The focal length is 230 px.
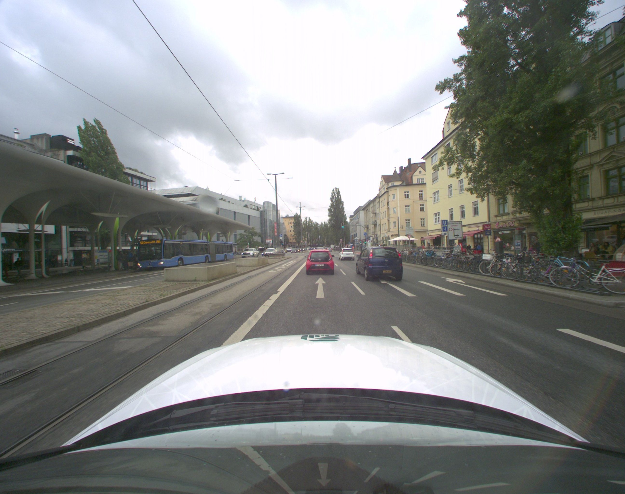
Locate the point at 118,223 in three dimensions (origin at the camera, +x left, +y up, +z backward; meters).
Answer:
(21.03, 2.29, -24.75)

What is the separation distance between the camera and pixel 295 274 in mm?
13597

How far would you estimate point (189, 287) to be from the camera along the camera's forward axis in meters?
8.93

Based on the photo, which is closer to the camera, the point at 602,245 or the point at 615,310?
the point at 615,310

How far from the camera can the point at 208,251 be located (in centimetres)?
3080

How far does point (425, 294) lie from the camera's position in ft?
24.5

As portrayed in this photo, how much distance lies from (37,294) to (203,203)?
75.9 metres

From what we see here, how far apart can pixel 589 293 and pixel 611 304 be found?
1106 millimetres

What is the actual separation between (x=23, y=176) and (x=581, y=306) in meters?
24.4

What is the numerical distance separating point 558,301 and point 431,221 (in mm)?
39466

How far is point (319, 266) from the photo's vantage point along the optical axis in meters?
12.9

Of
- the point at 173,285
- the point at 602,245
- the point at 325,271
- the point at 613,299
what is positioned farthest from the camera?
the point at 602,245

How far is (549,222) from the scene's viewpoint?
12.9 meters

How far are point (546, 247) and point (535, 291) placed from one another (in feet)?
25.8

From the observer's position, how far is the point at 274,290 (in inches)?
333

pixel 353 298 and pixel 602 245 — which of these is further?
pixel 602 245

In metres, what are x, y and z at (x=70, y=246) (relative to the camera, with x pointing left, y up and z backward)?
(46.65, -0.23, -44.29)

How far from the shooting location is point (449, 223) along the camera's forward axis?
20774mm

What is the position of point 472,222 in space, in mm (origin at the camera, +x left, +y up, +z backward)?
(-20889, 2999, -31293)

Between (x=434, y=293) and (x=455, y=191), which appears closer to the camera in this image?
(x=434, y=293)

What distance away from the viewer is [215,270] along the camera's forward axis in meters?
11.6

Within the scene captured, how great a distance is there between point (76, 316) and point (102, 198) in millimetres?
21019

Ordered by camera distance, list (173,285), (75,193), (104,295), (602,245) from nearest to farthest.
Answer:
(104,295), (173,285), (602,245), (75,193)
